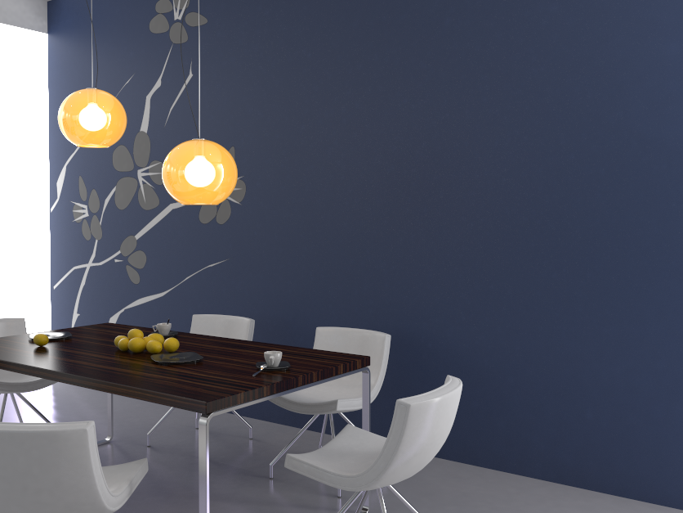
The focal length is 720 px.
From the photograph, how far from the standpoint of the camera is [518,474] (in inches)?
165

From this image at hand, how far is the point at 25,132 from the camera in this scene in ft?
22.3

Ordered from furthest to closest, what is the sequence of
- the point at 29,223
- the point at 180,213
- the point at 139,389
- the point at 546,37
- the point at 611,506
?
the point at 29,223 → the point at 180,213 → the point at 546,37 → the point at 611,506 → the point at 139,389

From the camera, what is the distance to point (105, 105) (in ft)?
12.3

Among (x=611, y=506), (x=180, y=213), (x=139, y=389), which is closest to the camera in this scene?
(x=139, y=389)

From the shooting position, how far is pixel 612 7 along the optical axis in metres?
3.79

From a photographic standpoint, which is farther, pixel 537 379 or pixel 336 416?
pixel 336 416

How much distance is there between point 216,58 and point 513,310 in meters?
2.92

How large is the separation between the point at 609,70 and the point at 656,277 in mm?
1097

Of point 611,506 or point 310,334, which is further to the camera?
point 310,334

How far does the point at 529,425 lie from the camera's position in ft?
13.6

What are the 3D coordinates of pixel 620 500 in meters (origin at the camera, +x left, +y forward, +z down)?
(-1.44, 3.83, 1.26)

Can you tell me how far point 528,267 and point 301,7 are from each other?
7.74ft

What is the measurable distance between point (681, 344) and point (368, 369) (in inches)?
61.9

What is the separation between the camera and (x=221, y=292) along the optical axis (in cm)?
547

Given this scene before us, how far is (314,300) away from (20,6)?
157 inches

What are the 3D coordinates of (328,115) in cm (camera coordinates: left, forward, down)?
(9, 485, -94)

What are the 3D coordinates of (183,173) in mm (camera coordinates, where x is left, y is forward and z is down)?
(717, 3258, -374)

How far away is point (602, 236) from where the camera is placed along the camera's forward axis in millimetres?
3870

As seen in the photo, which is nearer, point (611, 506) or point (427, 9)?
point (611, 506)

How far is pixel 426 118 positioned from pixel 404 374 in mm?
1597

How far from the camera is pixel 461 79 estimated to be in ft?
14.1

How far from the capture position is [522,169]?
13.5 ft
